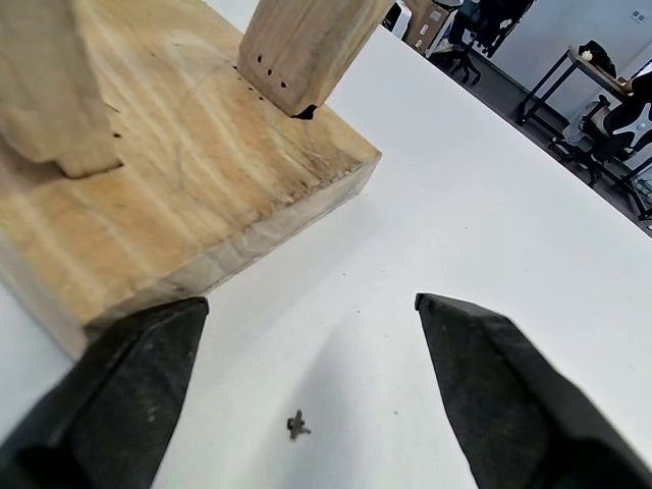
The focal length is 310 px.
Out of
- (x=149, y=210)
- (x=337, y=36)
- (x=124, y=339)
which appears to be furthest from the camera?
(x=337, y=36)

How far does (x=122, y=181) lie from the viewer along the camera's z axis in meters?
0.093

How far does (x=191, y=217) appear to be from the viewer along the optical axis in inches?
3.78

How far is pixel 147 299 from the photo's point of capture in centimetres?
8.3

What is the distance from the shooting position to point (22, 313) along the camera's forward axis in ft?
0.298

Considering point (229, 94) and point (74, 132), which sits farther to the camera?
point (229, 94)

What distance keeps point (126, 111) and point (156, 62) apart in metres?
0.042

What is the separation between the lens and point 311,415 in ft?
0.337

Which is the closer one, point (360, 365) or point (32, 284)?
point (32, 284)

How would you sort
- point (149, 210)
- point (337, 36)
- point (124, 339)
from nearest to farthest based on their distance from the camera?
point (124, 339)
point (149, 210)
point (337, 36)

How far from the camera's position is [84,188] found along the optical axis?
87 millimetres

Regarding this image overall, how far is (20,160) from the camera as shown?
0.084m

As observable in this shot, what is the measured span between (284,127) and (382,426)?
0.135 metres

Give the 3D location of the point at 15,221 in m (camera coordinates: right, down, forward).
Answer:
(-0.075, -0.012, 0.076)

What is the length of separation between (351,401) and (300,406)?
2.0 cm

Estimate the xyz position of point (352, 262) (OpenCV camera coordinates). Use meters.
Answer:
(0.016, -0.004, 0.151)

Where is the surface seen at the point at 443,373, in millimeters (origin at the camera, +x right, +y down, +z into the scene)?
(33, 28, 84)

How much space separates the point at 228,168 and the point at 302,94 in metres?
0.063

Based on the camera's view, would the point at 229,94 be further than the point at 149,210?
Yes

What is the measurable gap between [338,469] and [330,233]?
0.332ft

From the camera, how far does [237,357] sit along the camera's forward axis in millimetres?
105

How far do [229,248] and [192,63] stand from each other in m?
0.106

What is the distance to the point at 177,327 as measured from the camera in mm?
77
